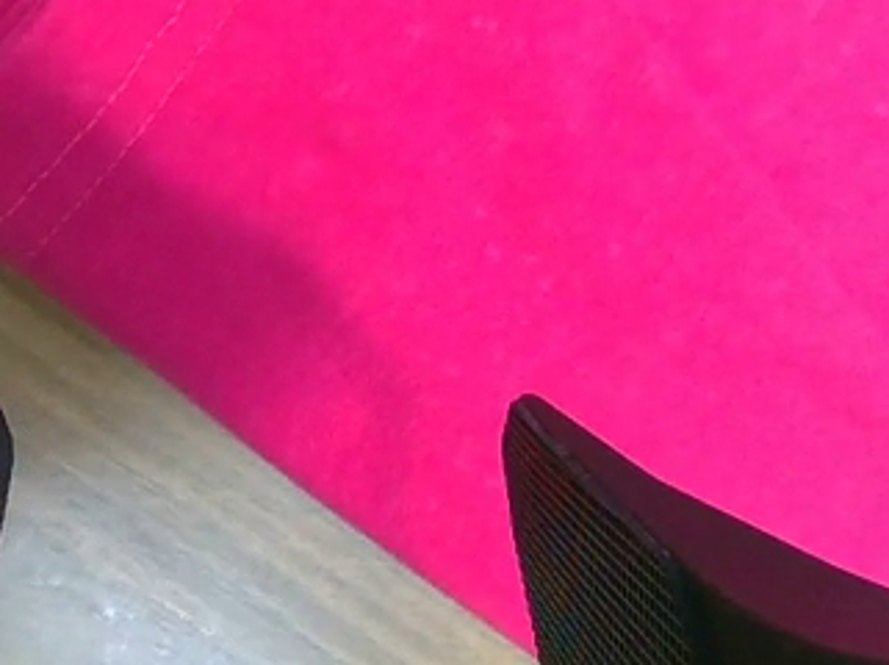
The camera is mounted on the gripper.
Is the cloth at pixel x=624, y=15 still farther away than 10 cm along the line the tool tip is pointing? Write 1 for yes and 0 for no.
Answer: 0
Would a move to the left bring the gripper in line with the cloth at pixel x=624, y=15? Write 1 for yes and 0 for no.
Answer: 0
